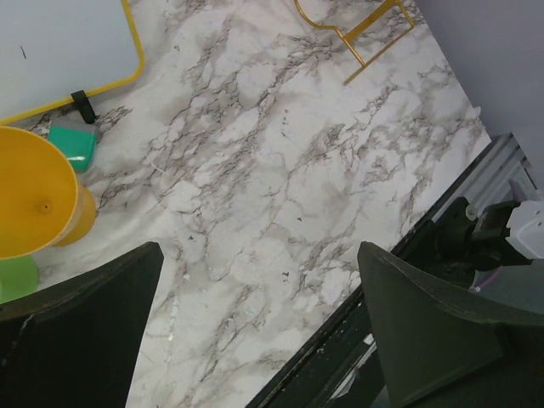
Which one is less deep in the scene, the point at x=457, y=374 or the point at x=397, y=86? Return JSON.
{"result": "point at x=457, y=374"}
The point at x=406, y=383 to the point at x=457, y=374, how far? Measure in inches. Return JSON.
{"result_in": 1.2}
What's the range from the camera to the point at x=302, y=377? Measure in inches. Return JSON.
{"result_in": 17.8}
Say the depth of the point at x=402, y=14. Measure in inches. Return JSON.
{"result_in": 23.7}
Estimate the true distance between the point at x=72, y=91 and the point at x=302, y=377. Measure in inches. Return JSON.
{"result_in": 17.5}
What distance separates the point at x=423, y=361 from the camera? Measure in inches. Return JSON.
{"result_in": 3.4}
Depth of the point at x=406, y=383 from the viewer? Measure in inches. Return JSON.
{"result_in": 3.8}
